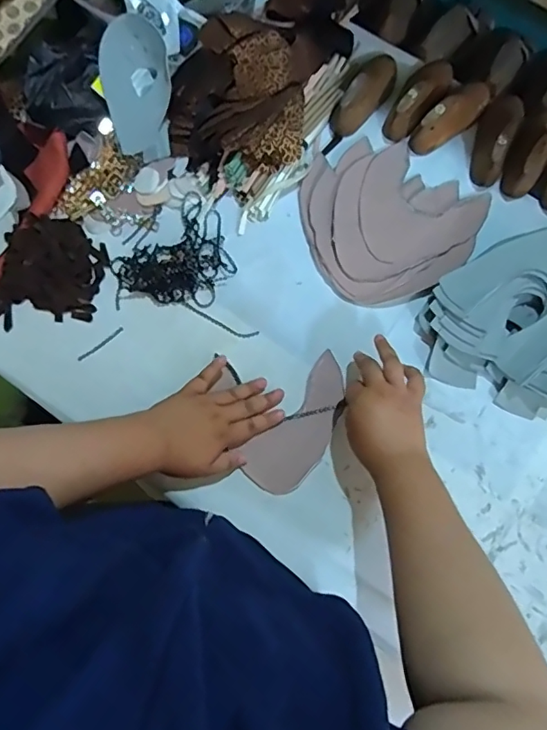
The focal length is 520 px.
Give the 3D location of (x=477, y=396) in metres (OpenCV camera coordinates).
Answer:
(0.250, 0.038, 0.630)

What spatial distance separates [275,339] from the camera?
650 millimetres

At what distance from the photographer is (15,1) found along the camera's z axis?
66.6 centimetres

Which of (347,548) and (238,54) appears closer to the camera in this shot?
(347,548)

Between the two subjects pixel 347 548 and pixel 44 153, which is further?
pixel 44 153

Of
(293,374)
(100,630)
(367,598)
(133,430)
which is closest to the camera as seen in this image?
(100,630)

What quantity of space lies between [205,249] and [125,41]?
0.279 metres

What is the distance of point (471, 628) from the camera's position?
390 mm

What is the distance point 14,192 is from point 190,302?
27.9 centimetres

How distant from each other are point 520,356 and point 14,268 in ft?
2.062

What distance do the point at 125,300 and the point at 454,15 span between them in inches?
26.08

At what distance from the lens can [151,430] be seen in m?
0.505

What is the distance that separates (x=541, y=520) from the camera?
1.970ft

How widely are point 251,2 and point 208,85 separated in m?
0.187

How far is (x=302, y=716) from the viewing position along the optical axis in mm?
244

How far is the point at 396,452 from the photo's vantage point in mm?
516

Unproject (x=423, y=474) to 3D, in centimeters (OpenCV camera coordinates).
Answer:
(14.7, 10.6, 50.3)

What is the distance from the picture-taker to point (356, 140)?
71.4 cm

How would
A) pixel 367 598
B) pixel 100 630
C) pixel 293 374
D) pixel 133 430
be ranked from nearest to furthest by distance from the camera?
pixel 100 630
pixel 133 430
pixel 367 598
pixel 293 374

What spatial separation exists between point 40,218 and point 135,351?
209mm

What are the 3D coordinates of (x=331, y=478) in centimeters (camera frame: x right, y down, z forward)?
(6.9, 13.4, 60.8)

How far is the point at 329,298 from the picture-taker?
66.1 cm
